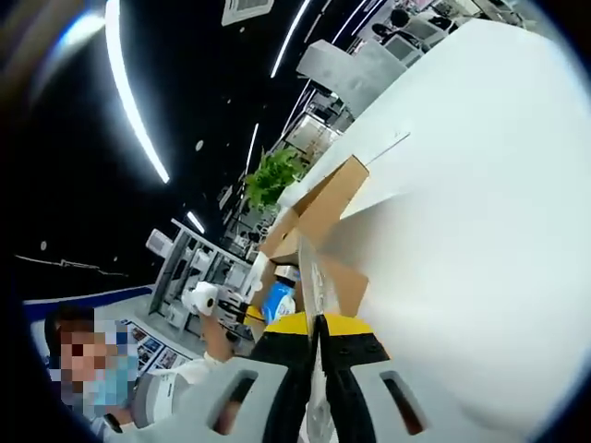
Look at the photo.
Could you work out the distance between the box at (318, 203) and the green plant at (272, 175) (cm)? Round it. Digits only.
72
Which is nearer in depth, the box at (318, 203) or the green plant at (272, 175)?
box
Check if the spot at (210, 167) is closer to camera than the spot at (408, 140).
No
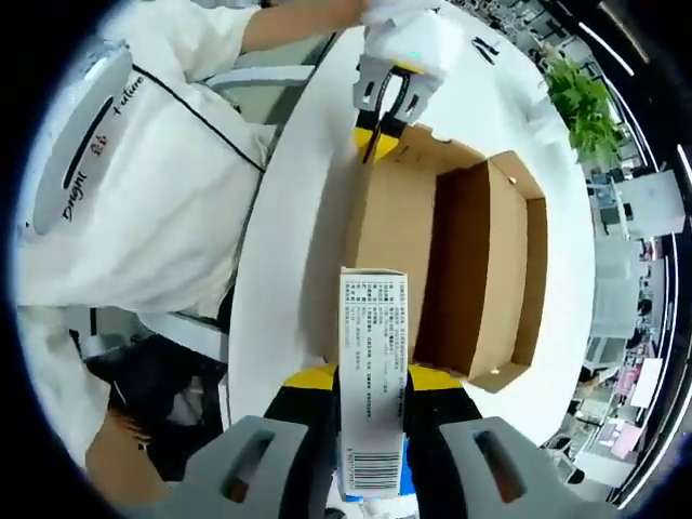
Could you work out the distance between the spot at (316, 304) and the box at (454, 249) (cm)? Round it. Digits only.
19
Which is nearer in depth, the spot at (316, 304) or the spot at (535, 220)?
spot at (316, 304)
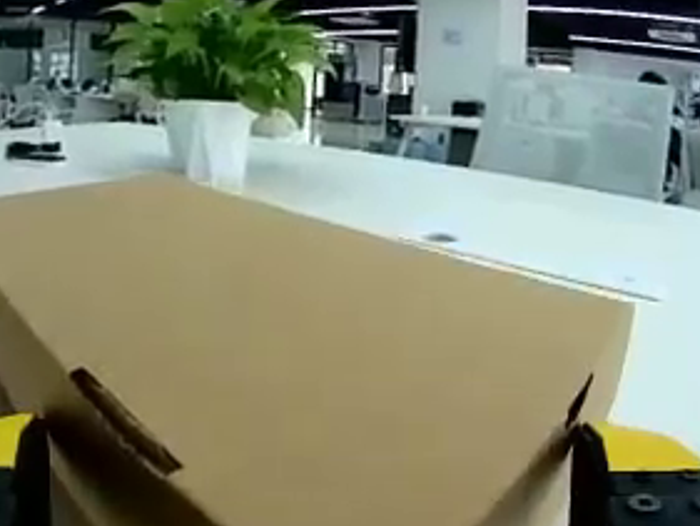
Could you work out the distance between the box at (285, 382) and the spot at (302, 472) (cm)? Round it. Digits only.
3
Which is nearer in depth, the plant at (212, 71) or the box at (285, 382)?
box
